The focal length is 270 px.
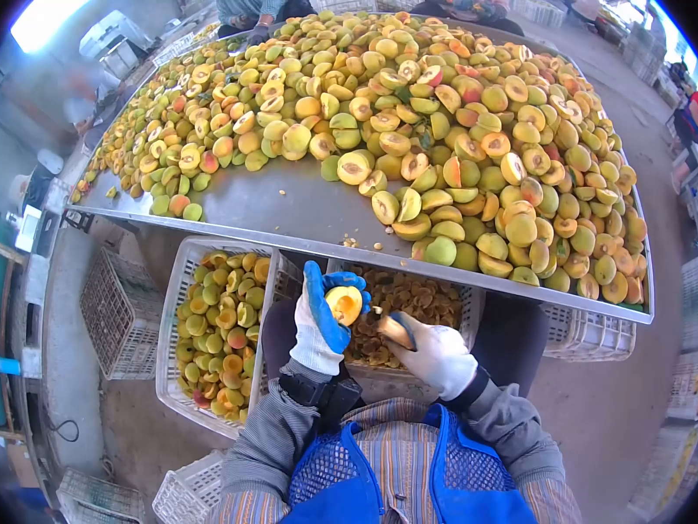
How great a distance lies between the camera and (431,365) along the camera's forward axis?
30.9cm

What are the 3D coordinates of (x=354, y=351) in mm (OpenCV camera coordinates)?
(13, 224, 653)

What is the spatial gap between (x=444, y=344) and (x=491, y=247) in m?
0.187

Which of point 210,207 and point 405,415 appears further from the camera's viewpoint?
point 210,207

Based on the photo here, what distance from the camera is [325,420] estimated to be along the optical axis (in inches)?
12.27

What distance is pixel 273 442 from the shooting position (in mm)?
269

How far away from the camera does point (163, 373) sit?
1.997 ft

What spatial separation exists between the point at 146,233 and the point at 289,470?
1392mm

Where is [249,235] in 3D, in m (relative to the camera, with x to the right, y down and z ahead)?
(-0.193, -0.053, 0.497)

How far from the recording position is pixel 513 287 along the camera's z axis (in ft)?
1.206

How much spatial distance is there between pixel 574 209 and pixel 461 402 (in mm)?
426

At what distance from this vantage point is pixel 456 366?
29.8 centimetres

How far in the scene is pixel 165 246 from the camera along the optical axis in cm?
108.7

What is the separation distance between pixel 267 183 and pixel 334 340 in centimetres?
40.7

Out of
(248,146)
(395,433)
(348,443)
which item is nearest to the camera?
(348,443)

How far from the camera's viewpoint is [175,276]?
2.275ft

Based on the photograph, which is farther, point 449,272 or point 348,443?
point 449,272

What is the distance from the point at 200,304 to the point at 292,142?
520 mm

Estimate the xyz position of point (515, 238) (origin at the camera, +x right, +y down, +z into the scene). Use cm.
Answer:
(27.4, -4.0, 38.0)

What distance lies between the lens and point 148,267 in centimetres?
111.4

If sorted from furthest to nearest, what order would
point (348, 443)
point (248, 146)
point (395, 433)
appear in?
1. point (248, 146)
2. point (395, 433)
3. point (348, 443)

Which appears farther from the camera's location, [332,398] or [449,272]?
[449,272]

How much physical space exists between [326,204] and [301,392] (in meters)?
0.353
